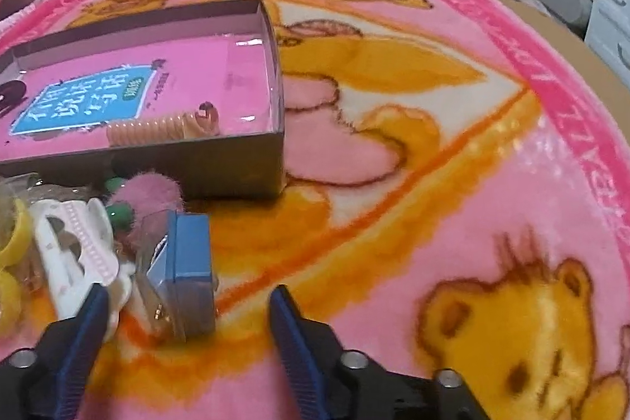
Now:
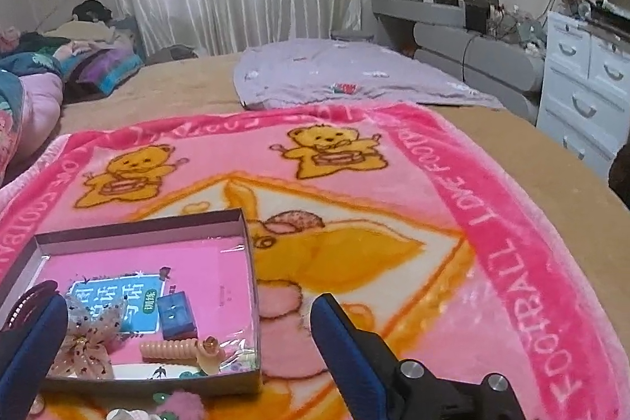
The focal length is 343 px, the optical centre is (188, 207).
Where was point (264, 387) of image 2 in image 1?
[287, 191]
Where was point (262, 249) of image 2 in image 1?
[286, 46]
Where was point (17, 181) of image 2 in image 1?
[9, 19]
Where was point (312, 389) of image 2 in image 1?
[360, 201]
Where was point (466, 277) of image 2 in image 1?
[537, 125]
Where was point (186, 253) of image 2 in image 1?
[188, 47]
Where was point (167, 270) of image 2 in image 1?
[162, 61]
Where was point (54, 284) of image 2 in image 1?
[22, 86]
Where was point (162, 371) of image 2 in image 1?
hidden
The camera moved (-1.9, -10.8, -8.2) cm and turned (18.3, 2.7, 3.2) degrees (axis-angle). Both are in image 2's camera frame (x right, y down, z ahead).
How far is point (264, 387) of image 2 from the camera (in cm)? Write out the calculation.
In image 1: (287, 191)
Lens distortion: too large to triangulate
Depth by eye ≈ 25.5 cm
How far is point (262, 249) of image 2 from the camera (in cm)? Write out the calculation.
In image 1: (286, 46)
Lens distortion: too large to triangulate
Depth by eye ≈ 40.6 cm
